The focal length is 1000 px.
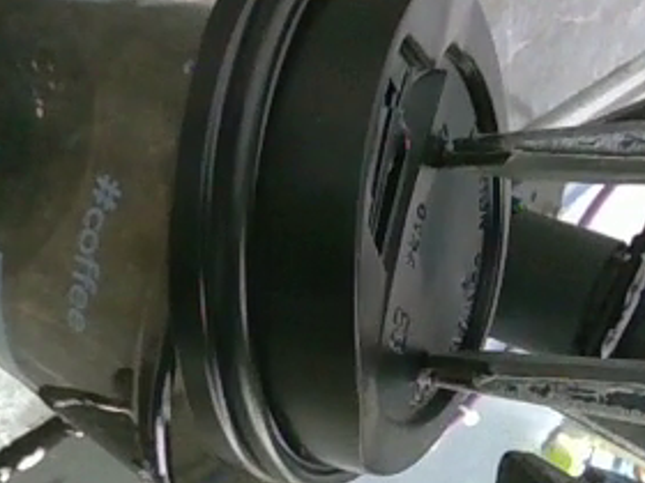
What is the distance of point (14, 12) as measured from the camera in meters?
0.176

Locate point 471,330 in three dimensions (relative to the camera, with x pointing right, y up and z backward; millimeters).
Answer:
(26, -16, -180)

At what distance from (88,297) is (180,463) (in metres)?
0.027

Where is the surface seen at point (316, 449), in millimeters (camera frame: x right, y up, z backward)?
(-1, -29, -137)

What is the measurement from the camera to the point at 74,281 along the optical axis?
0.468 feet

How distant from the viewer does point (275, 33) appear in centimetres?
12.8

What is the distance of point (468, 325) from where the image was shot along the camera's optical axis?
18.0 cm

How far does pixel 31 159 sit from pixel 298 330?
0.054 m

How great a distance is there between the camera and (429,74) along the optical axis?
151 mm

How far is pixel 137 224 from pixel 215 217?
1.9 cm

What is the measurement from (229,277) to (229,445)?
0.079ft

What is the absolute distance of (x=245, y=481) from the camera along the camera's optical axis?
5.86 inches

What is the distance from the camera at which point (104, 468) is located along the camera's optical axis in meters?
0.288

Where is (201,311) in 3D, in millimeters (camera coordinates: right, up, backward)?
(-15, -9, -122)

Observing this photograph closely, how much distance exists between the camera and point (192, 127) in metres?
0.122

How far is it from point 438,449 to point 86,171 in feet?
1.487

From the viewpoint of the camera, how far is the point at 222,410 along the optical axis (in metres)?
0.127
